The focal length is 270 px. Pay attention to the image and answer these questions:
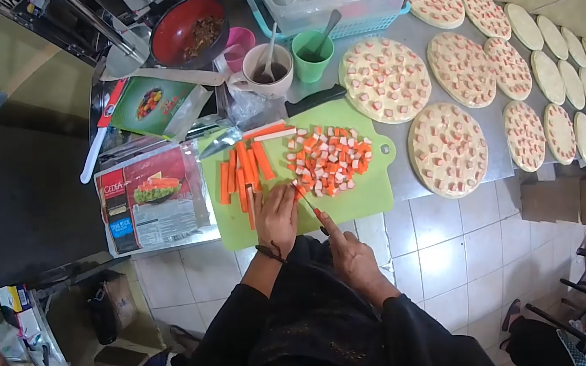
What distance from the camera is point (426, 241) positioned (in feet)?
4.01

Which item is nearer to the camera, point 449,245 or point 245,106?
point 245,106

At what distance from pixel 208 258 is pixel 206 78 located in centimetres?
103.7

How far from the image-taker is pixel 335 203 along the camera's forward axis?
51.4 centimetres

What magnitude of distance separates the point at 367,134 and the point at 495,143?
0.35 metres

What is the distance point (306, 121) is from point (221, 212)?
0.792ft

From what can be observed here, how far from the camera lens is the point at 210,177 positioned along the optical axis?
0.52 metres

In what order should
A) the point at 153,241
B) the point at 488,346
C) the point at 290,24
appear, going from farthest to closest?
the point at 488,346 > the point at 153,241 > the point at 290,24

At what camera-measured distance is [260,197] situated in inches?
19.02

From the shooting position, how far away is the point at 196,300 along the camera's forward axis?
1245 millimetres

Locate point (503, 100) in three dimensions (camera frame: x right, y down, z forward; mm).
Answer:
(580, -251, 546)

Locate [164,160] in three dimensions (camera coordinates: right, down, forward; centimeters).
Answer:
(-25.7, -5.0, 49.0)

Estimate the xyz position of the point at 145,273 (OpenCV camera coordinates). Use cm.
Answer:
(-80.2, 46.6, 121.9)

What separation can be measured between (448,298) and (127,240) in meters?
1.53

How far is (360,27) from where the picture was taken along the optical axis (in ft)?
1.58

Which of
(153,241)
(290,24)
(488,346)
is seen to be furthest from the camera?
(488,346)

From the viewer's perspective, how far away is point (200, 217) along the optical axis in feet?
1.70

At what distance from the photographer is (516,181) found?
4.007 ft

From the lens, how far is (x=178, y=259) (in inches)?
49.14

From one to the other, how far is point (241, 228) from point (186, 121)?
0.746ft

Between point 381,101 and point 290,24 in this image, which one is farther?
point 381,101

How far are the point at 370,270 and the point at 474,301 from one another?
4.441 feet

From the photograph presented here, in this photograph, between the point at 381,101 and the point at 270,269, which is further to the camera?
the point at 381,101
